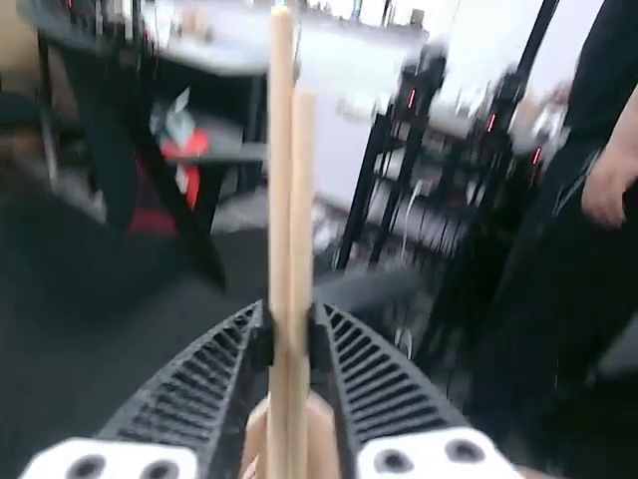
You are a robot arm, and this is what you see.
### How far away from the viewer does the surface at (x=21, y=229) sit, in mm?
494 millimetres

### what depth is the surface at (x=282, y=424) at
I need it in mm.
138 millimetres

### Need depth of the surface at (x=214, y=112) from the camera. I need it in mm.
1444 millimetres

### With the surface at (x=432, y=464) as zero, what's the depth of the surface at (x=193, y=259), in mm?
414 millimetres

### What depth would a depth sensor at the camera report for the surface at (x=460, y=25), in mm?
1300 millimetres

